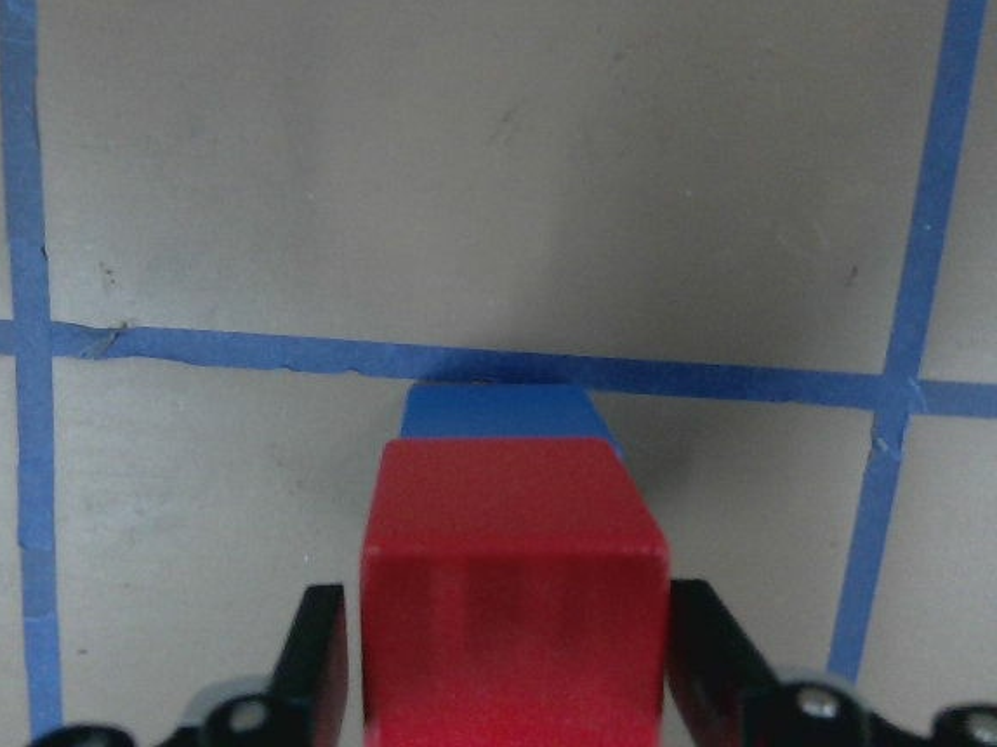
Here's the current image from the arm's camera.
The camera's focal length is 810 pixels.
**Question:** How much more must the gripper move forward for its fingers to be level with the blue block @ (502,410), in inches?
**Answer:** Something like 1.6 in.

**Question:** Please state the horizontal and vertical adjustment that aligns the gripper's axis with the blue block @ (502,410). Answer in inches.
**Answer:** Move 0.1 in right and 1.3 in up.

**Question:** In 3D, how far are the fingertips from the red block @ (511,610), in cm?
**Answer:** It's 3.3 cm.

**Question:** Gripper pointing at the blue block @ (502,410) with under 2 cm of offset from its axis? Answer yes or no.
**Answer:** no

